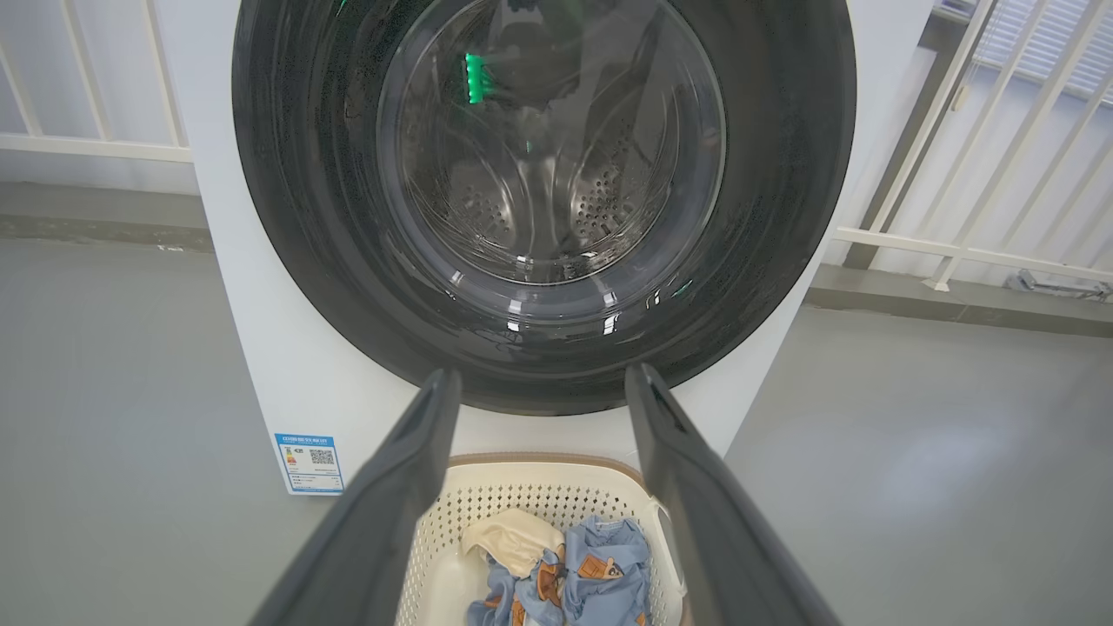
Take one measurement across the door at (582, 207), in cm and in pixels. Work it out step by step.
Real size ~ 43.5 cm
Edge pixels: (255, 207), (834, 207)
Size in pixels = 834 - 255 = 579 px
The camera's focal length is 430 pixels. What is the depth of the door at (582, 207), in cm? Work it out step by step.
Depth = focal length * real size / size in pixels = 430 * 43.5 / 579 = 32.3 cm
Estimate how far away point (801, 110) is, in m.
0.30
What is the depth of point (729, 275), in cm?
37.3
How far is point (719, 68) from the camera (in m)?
0.31
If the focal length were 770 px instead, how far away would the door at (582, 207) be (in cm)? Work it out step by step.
Depth = focal length * real size / size in pixels = 770 * 43.5 / 579 = 57.8 cm
